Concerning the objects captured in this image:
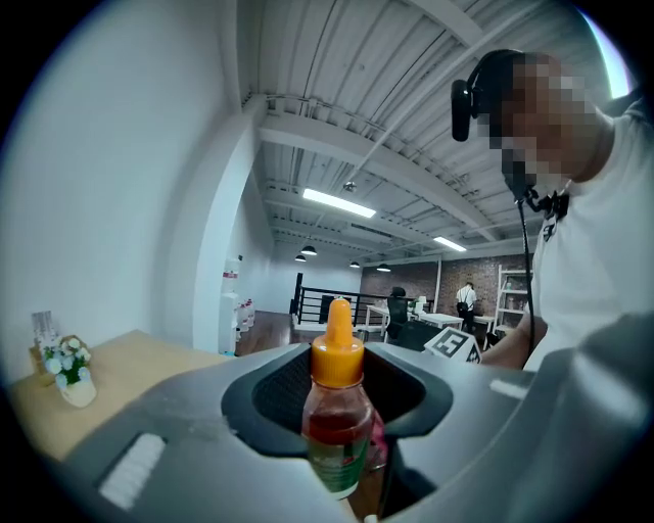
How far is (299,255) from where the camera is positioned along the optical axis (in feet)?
14.02

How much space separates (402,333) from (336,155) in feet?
6.26

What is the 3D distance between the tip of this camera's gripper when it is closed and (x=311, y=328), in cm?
343.3

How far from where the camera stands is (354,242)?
4598 millimetres

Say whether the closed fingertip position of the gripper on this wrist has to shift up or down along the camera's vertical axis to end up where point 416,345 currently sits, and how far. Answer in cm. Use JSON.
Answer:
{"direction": "down", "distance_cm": 51.7}

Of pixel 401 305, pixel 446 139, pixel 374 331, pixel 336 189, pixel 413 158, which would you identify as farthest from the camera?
pixel 374 331

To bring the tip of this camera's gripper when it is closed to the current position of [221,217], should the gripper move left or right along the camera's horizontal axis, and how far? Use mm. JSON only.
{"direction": "left", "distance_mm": 894}

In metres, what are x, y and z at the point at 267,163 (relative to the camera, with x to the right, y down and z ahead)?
(-1.044, -1.695, 2.209)

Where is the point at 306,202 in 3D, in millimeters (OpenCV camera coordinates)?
(-508, -1343, 3162)

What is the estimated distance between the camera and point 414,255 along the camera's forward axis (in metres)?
5.05

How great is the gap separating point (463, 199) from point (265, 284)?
4.87m

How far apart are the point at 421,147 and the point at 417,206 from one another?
4.909ft

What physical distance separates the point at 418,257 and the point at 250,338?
17.403 ft

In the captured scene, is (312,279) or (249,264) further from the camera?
(312,279)

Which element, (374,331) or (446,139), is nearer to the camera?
(446,139)

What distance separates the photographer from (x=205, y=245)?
92.4 cm

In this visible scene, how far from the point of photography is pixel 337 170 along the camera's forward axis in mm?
2233

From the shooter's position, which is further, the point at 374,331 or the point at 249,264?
the point at 374,331

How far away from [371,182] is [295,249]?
2.77 metres

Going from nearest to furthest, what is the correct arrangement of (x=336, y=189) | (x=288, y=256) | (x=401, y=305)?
(x=401, y=305) → (x=336, y=189) → (x=288, y=256)

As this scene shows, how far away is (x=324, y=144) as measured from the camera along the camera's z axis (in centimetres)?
139.5

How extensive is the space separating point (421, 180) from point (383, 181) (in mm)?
679

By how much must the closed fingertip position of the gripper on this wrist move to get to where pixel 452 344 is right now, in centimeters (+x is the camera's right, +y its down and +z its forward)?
(20.0, 8.2, 9.5)

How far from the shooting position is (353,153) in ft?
4.84

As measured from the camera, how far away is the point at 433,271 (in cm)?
445.9

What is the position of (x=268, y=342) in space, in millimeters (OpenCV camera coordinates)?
(-1022, 1296, 2314)

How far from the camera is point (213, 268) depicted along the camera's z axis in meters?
1.10
